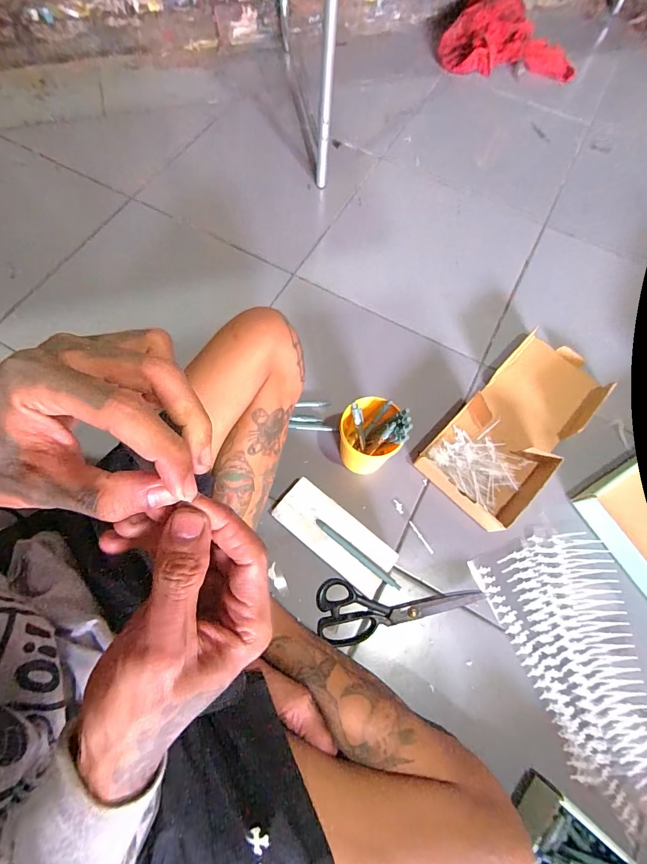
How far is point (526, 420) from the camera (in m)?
0.585
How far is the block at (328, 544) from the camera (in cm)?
53.9
